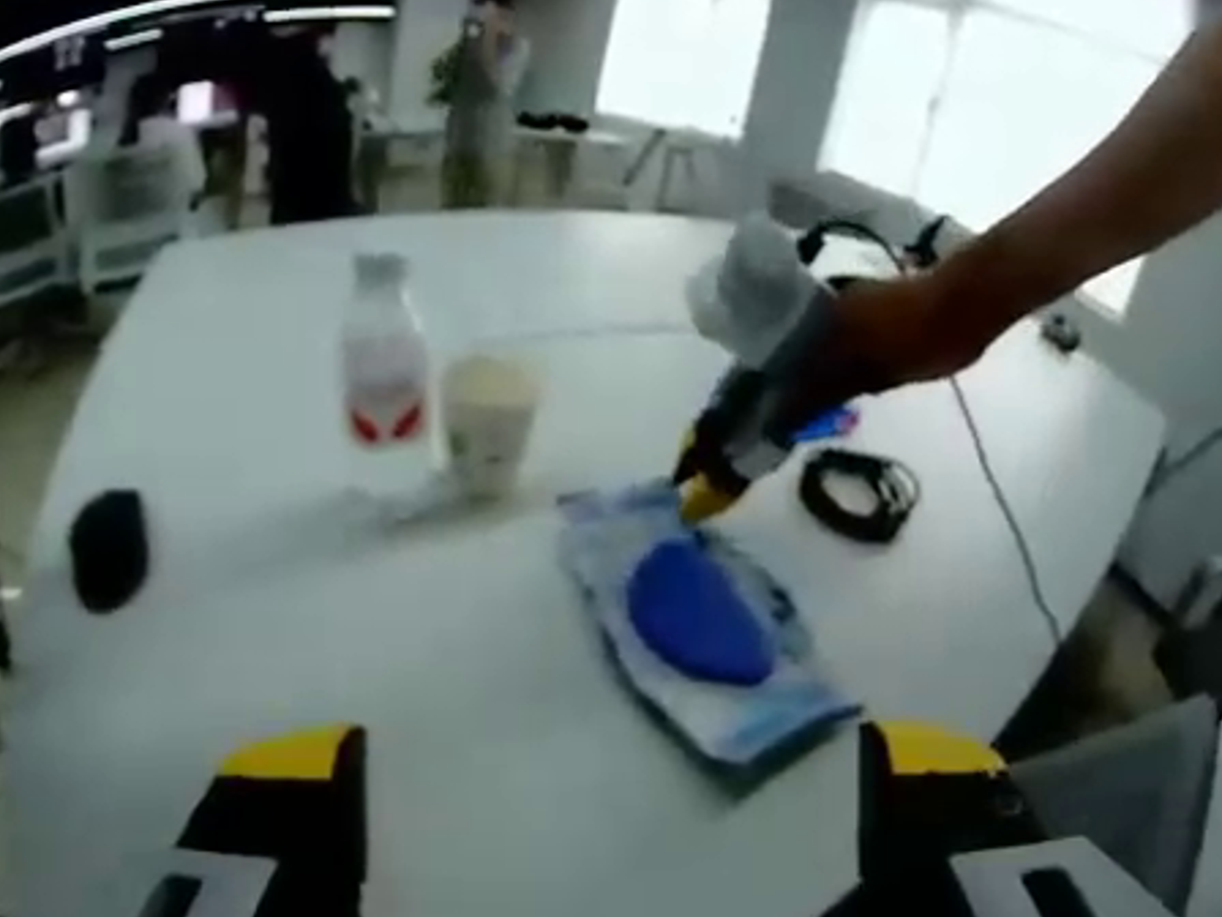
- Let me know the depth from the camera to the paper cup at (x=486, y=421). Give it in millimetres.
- 357 millimetres
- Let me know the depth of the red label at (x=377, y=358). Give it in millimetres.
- 297 millimetres
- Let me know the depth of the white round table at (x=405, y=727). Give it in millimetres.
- 257 millimetres
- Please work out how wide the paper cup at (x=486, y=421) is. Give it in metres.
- 0.055 metres
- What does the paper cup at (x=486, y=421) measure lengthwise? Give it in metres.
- 0.098 metres
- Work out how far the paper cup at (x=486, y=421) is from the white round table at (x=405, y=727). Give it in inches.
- 7.5 inches
